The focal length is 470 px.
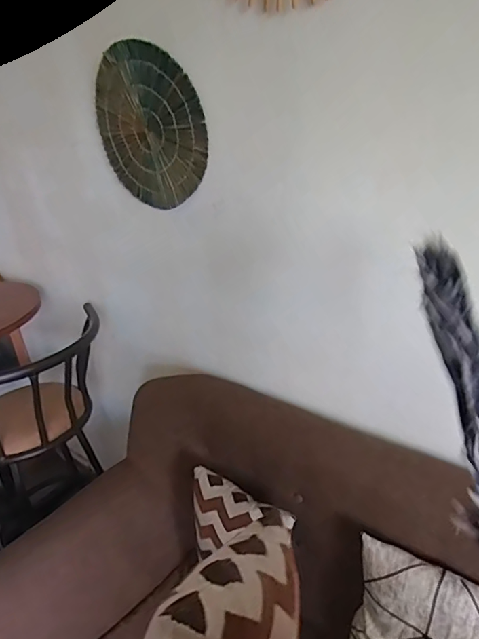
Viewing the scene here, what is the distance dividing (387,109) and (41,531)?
120.2cm

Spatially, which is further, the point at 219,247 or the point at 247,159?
the point at 219,247

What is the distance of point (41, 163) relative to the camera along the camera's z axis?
1.431 meters

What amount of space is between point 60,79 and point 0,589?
1222 mm

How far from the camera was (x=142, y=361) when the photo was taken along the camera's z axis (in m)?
1.492

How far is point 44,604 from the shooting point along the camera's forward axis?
1.109 metres

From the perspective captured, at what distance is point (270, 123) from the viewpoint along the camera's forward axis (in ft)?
2.946

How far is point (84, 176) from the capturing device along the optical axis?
133.7cm

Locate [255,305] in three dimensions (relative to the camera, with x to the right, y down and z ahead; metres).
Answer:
(0.037, -0.032, 1.100)

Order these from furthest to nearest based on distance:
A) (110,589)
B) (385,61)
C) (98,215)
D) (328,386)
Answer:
(98,215)
(110,589)
(328,386)
(385,61)

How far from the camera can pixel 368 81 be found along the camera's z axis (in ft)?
2.542

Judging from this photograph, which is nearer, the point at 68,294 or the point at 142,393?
the point at 142,393

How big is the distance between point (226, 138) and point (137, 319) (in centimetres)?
66.5

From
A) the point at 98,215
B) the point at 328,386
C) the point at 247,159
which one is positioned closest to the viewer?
the point at 247,159

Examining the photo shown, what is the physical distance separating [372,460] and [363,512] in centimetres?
10.5

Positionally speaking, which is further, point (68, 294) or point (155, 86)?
point (68, 294)

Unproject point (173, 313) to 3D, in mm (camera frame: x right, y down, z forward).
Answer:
(-185, -16, 1325)

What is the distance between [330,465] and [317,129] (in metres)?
0.678

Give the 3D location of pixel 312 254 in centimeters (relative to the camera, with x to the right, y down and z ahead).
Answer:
(14.8, -13.1, 96.1)

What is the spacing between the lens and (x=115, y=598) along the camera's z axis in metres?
1.177

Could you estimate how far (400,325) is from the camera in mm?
911

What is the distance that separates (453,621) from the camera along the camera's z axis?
0.793 meters

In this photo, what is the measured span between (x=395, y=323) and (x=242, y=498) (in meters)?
0.530
